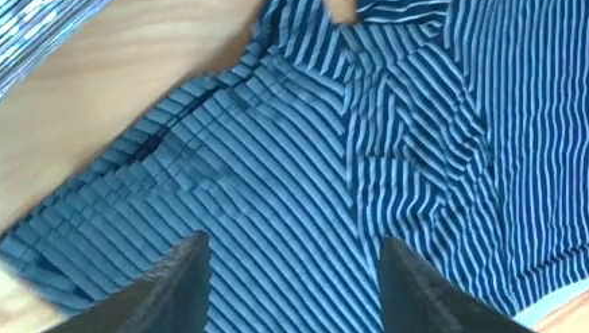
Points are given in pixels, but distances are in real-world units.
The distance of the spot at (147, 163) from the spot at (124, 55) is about 5.0 cm.
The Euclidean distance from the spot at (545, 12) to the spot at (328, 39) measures 14.5 cm.
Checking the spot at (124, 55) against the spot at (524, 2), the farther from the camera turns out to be the spot at (524, 2).
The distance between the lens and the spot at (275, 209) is 30.6 cm.
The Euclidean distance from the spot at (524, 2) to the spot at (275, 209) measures 18.8 cm.
